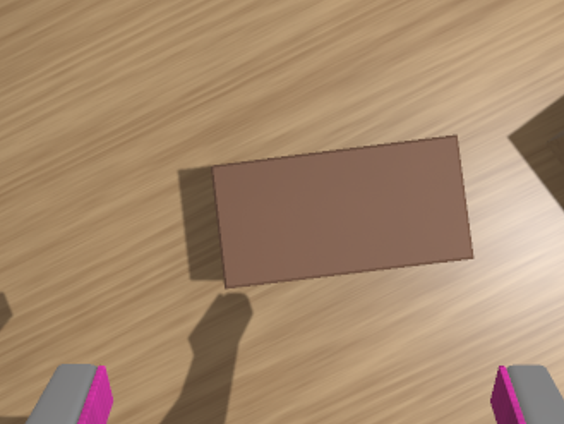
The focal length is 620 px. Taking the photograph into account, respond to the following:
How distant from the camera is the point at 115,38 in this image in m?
0.302

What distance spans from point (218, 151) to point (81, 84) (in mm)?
74

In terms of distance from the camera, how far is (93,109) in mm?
302

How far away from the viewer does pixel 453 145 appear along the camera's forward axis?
0.248 m

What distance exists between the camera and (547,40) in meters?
0.289

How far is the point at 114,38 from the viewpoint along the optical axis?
0.302 metres

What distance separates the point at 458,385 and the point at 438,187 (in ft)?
0.330

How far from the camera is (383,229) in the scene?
0.816 feet

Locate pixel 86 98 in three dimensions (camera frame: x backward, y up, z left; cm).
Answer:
(-30.2, 5.5, 9.4)

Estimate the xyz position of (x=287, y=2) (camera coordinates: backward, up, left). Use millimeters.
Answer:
(-297, 101, -3)

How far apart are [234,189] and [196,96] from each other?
0.068 m

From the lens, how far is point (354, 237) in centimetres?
24.9

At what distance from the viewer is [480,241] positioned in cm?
28.9

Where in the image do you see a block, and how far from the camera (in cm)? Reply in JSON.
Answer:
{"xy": [342, 212], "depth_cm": 25.0}
